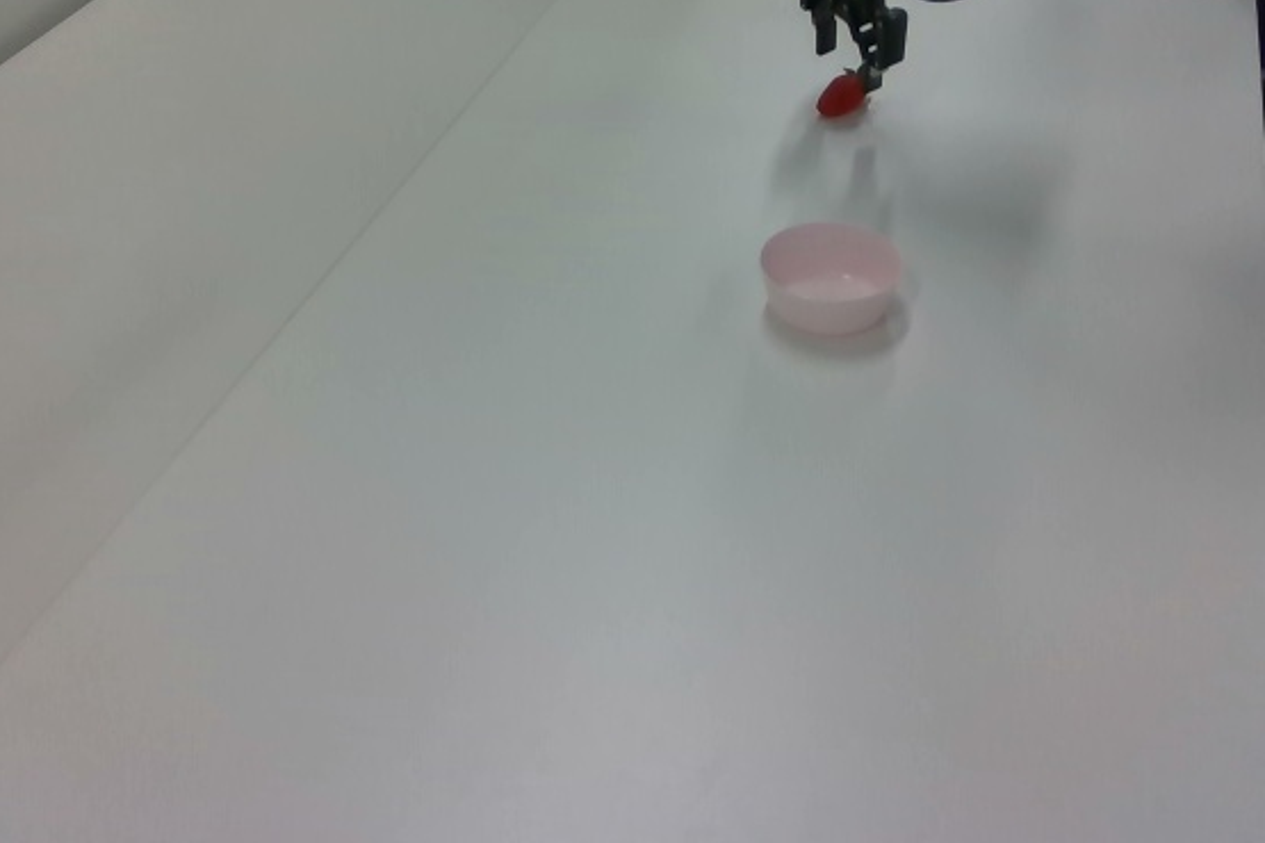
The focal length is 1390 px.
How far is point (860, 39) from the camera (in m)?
1.36
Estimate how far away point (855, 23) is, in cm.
135.9
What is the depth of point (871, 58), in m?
1.37
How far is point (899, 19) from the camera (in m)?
1.32
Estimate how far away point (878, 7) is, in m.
1.33
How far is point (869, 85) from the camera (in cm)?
140.0
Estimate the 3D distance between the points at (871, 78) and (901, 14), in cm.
8.4
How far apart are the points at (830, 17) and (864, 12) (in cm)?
9.3
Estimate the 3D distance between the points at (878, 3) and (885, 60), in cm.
5.5
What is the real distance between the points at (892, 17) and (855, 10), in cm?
4.6
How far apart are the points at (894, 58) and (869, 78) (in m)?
0.04
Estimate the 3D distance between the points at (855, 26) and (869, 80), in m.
0.07
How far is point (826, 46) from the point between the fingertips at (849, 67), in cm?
3.8
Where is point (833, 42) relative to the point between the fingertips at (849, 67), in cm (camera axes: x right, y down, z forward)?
-1.2, -3.0, 2.1
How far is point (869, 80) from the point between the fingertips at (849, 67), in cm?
4.7
